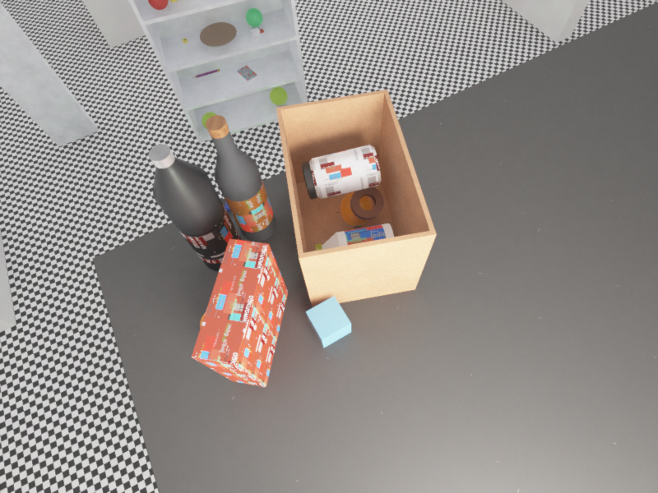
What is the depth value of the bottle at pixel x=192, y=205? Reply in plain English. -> That's 0.605 m.
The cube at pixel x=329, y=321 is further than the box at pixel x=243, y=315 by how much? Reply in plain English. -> Just about 0.142 m.
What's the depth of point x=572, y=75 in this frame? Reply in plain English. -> 1.008 m, roughly.
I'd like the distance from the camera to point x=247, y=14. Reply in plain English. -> 1.549 m, roughly.
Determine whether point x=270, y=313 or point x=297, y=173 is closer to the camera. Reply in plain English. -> Point x=270, y=313 is in front.
